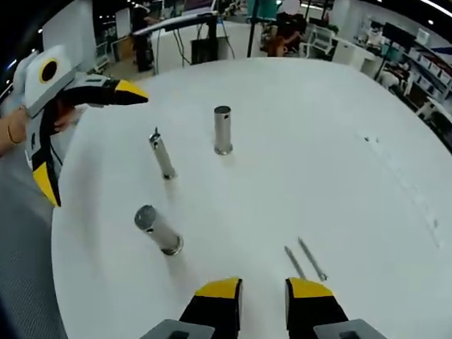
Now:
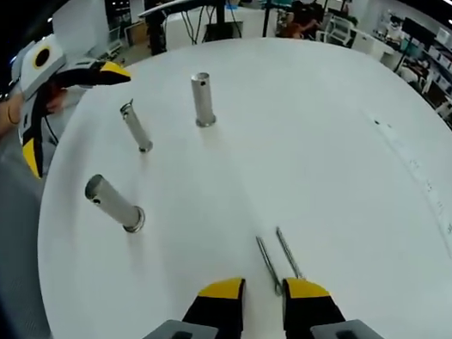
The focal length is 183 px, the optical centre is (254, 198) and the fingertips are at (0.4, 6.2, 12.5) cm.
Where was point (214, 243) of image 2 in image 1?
[250, 257]
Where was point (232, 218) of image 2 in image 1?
[262, 235]
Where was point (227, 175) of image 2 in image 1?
[251, 199]
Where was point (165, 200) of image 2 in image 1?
[200, 224]
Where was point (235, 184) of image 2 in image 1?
[259, 206]
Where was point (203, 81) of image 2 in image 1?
[226, 115]
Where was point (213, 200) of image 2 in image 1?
[243, 222]
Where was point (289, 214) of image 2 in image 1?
[305, 227]
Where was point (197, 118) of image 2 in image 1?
[215, 146]
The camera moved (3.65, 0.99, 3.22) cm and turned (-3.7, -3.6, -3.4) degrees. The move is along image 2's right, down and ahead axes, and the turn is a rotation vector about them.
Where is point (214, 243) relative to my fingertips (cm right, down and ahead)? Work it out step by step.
Match in image 1: (250, 257)
Lens distortion: small
With the camera's turn undone = (250, 257) rotated by (3.7, 3.6, 3.4) degrees = (258, 244)
Parallax in x = 258 - 214 = 44 px
Pixels from centre = 258 - 254 = 4 px
Depth = (focal length * move right - pixels from centre * move ahead) / parallax = (183 * 3.65 - 4 * 3.22) / 44 = (667.95 - 12.88) / 44 = 655.07 / 44 = 14.9 cm
Right of the camera ≈ -3.4 cm
Down from the camera ≈ 3.8 cm
Offset = (right, down, depth) - fingertips = (-3.4, 3.8, 14.9) - (0.4, 6.2, 12.5) = (-3.8, -2.4, 2.4) cm
Between the fingers? no
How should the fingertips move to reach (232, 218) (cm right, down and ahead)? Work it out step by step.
Match in image 1: (262, 235)
Lens distortion: small
With the camera's turn undone = (262, 235) rotated by (3.7, 3.6, 3.4) degrees = (272, 224)
Parallax in x = 272 - 232 = 40 px
Pixels from centre = 272 - 254 = 18 px
Depth = (focal length * move right - pixels from centre * move ahead) / parallax = (183 * 3.65 - 18 * 3.22) / 40 = (667.95 - 57.96) / 40 = 609.99 / 40 = 15.2 cm
Right of the camera = (x - centre x) * depth / focal length = (232 - 254) * 15.2 / 183 = -1.8 cm
Down from the camera = (y - centre y) * depth / focal length = (218 - 198) * 15.2 / 183 = 1.7 cm
Offset = (right, down, depth) - fingertips = (-1.8, 1.7, 15.2) - (0.4, 6.2, 12.5) = (-2.2, -4.5, 2.7) cm
Between the fingers? no
